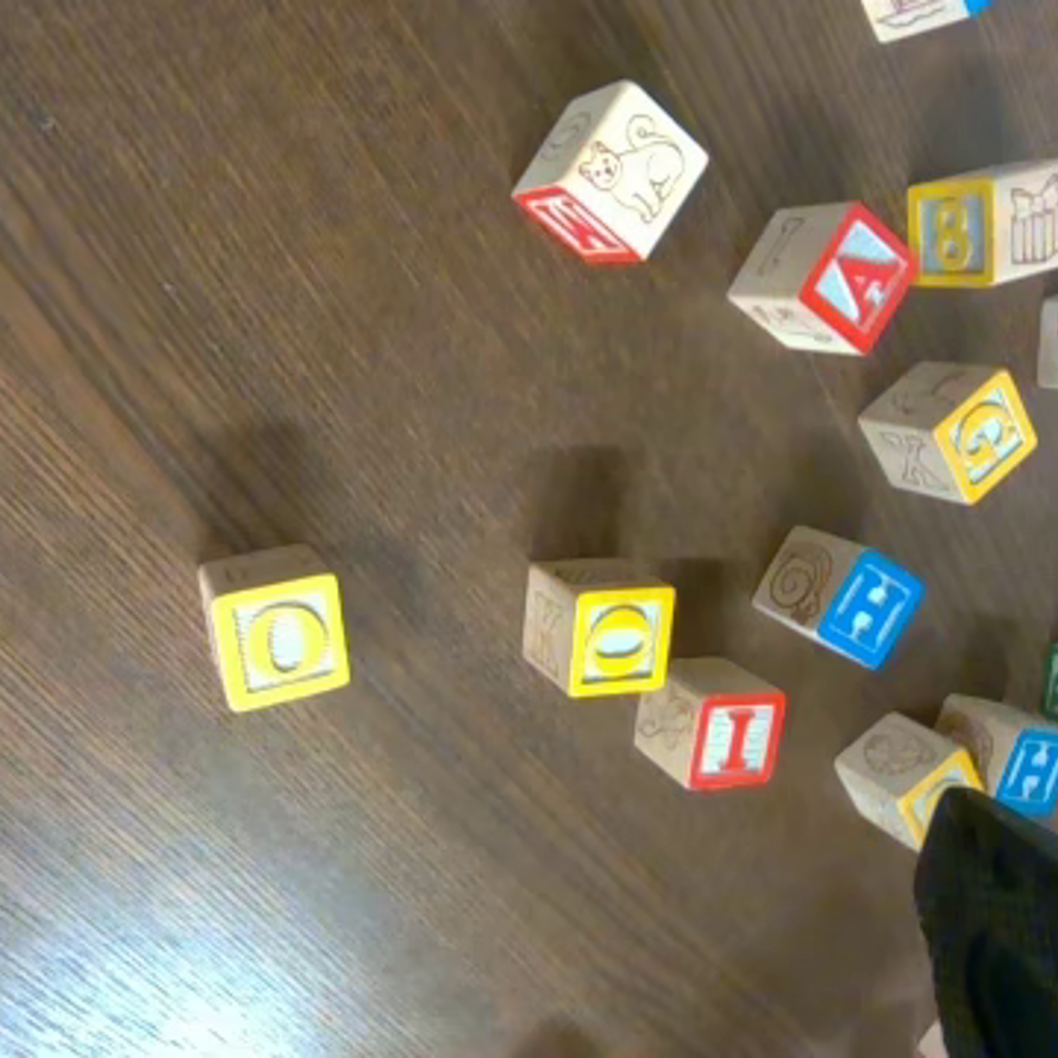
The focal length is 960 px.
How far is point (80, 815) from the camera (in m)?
0.258
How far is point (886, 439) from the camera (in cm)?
30.0
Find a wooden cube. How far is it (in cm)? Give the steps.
Location: (615, 166)
Opposite edges: (567, 244), (657, 106)
Span in pixels = sqrt((657 - 567)^2 + (244 - 106)^2) = 165 px
Actual span ≈ 3.9 cm
Distance from the camera = focal length * actual span / span in pixels = 960 * 3.9 / 165 = 22.7 cm
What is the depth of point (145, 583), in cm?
24.8
